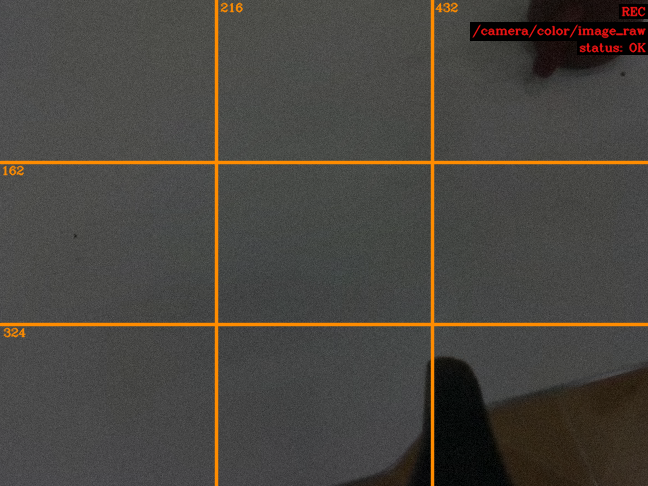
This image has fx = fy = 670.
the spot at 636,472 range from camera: 1440 millimeters
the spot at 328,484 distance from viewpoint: 451 millimeters
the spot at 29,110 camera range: 600 millimeters
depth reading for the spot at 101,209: 553 millimeters
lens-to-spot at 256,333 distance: 500 millimeters
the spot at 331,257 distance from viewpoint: 526 millimeters
